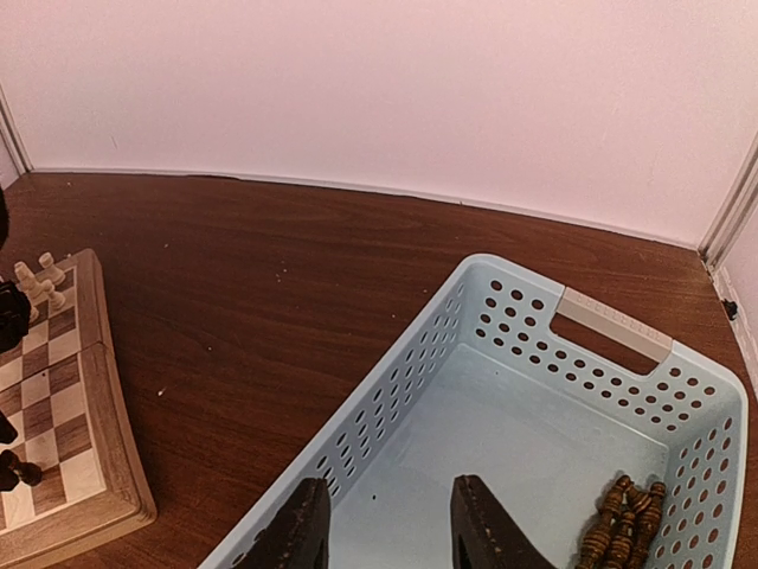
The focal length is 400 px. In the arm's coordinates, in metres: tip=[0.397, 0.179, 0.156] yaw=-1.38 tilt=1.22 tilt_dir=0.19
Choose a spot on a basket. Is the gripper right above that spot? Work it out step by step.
Basket: pixel (482, 394)
Spot straight below the gripper: (390, 559)
Error right in the image ≈ 0.066 m
Error up in the image ≈ 0.111 m
Image right, in the arm's axes = (cos(yaw), sin(yaw)) = (cos(-1.38), sin(-1.38)) = (0.190, -0.982)
Image up, in the arm's axes = (-sin(yaw), cos(yaw)) = (0.982, 0.190)
Move = error right × image right + error up × image up = 0.066 × (0.190, -0.982) + 0.111 × (0.982, 0.190) = (0.122, -0.044) m
Goal = tip + move = (0.397, 0.179) + (0.122, -0.044) = (0.519, 0.135) m
Length of the move = √(0.122² + (-0.044)²) = 0.130 m
Lined up (within 0.02 m)? 0.130 ≥ 0.02, so no
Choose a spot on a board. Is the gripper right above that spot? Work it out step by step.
Board: pixel (62, 400)
Spot straight below the gripper: (390, 559)
Error right in the image ≈ -0.240 m
Error up in the image ≈ 0.071 m
Image right, in the arm's axes = (cos(yaw), sin(yaw)) = (cos(-1.38), sin(-1.38)) = (0.190, -0.982)
Image up, in the arm's axes = (-sin(yaw), cos(yaw)) = (0.982, 0.190)
Move = error right × image right + error up × image up = -0.240 × (0.190, -0.982) + 0.071 × (0.982, 0.190) = (0.024, 0.249) m
Goal = tip + move = (0.397, 0.179) + (0.024, 0.249) = (0.421, 0.428) m
Length of the move = √(0.024² + 0.249²) = 0.250 m
Lined up (within 0.02 m)? 0.250 ≥ 0.02, so no
